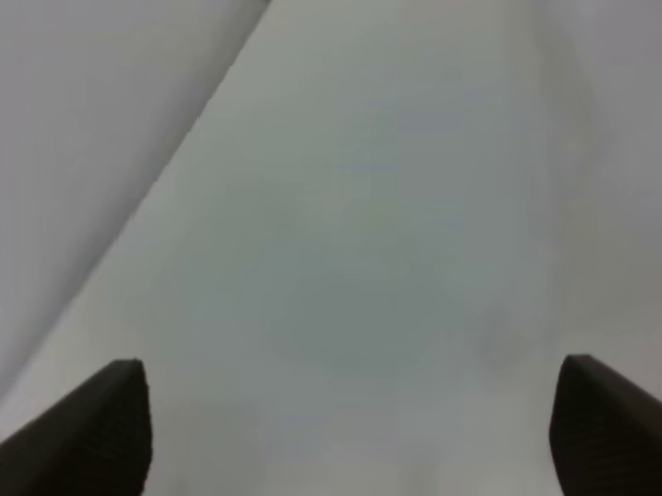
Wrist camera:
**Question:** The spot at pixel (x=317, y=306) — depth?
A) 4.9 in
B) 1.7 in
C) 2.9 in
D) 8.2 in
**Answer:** D)

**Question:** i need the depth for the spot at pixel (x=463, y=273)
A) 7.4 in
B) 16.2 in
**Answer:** A)

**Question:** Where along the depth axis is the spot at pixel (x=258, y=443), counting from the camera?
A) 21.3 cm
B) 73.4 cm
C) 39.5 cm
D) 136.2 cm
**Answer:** A)

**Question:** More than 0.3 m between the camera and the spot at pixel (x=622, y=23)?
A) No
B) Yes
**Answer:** A)

